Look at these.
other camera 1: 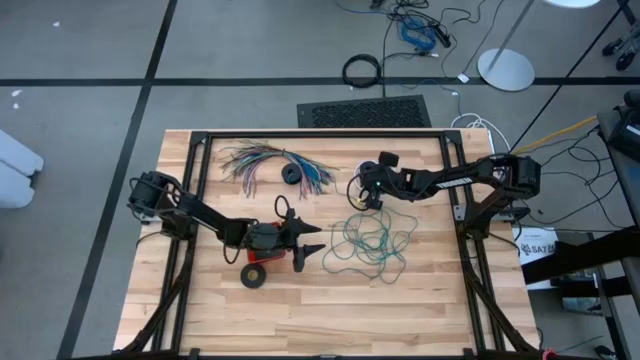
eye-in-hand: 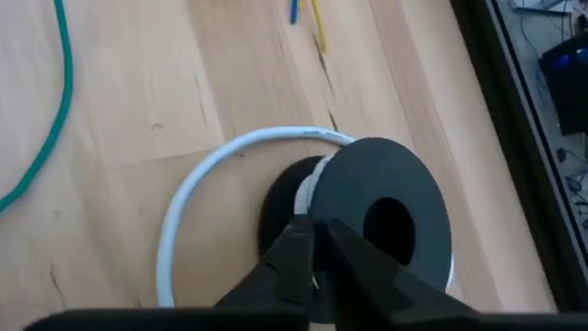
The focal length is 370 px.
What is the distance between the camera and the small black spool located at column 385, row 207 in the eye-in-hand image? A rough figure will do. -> Approximately 13 cm
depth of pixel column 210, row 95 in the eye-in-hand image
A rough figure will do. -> Approximately 14 cm
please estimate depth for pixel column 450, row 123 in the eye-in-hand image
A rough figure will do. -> Approximately 21 cm
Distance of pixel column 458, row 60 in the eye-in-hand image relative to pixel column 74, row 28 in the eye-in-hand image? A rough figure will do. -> Approximately 21 cm
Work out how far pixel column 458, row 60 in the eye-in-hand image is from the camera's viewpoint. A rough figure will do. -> Approximately 23 cm
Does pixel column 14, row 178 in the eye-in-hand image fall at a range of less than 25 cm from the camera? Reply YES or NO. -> YES
